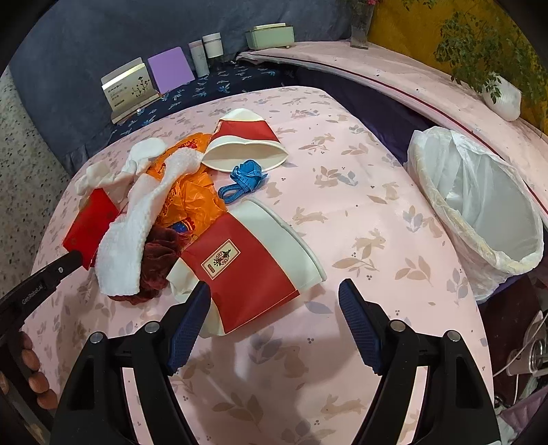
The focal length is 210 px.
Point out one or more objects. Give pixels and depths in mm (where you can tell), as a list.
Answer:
- blue ribbon (243, 178): 198 mm
- white-lined bin (480, 205)

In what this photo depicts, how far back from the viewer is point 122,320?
5.73 inches

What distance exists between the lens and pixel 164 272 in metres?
0.15

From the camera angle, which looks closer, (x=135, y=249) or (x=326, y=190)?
(x=135, y=249)

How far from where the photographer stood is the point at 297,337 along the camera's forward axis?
131 mm

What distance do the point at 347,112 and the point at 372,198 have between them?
7.54 inches

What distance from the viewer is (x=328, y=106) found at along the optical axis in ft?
1.00

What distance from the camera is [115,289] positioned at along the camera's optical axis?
133mm

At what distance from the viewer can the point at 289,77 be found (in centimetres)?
65.6

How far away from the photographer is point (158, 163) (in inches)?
8.91

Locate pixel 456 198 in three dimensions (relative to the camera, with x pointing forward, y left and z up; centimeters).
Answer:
(29.5, -34.7, 6.2)

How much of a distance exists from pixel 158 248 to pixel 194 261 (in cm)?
3.7

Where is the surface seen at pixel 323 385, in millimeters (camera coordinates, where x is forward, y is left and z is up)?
(108, -31, -101)

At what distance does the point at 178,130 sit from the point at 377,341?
1.334 feet

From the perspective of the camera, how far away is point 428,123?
14.47 inches

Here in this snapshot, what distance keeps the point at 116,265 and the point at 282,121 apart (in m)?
0.29

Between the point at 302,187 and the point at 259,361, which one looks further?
the point at 302,187

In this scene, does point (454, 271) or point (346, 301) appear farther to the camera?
point (454, 271)
